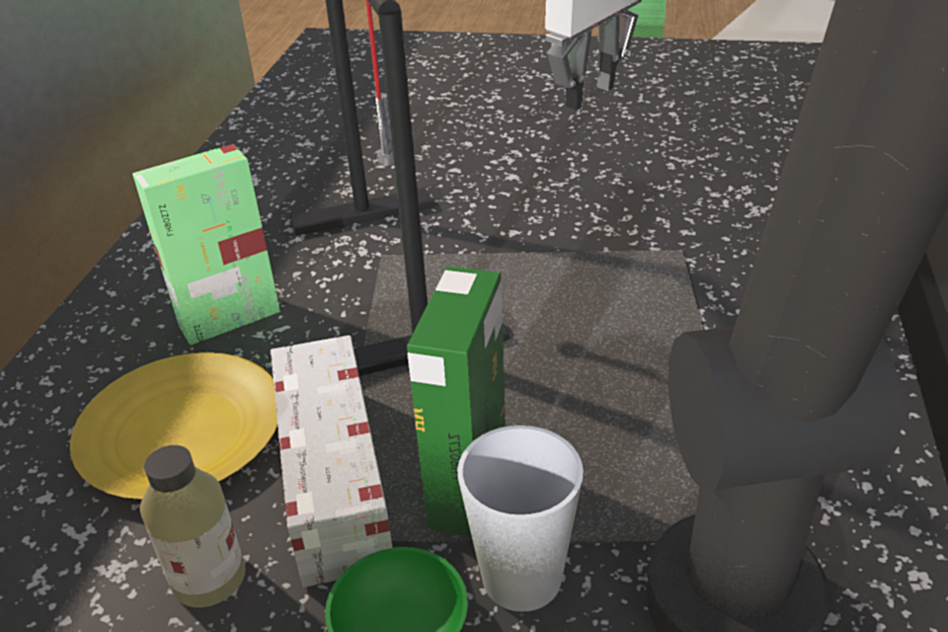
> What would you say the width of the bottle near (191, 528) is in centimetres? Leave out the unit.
5.2
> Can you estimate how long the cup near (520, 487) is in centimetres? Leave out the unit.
12.5
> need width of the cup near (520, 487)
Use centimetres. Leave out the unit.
7.1
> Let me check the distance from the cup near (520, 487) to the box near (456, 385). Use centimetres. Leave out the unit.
10.2
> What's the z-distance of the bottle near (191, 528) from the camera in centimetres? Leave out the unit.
60.1
